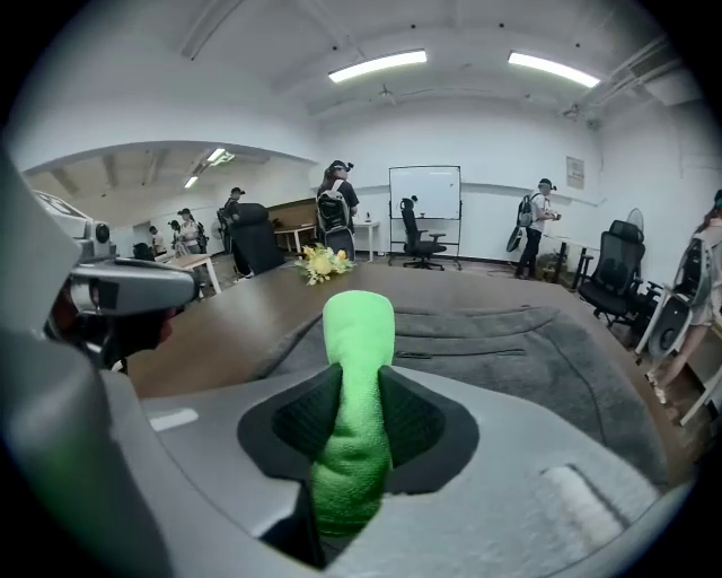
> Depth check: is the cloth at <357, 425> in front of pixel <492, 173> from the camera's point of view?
Yes
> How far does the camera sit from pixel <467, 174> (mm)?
2332 mm.
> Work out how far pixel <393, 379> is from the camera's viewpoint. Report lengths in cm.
8.5 cm or so.
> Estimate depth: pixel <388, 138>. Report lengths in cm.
Approximately 257.3 cm.
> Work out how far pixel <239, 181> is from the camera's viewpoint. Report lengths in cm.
429.1 cm, roughly.
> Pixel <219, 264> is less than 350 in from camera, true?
Yes
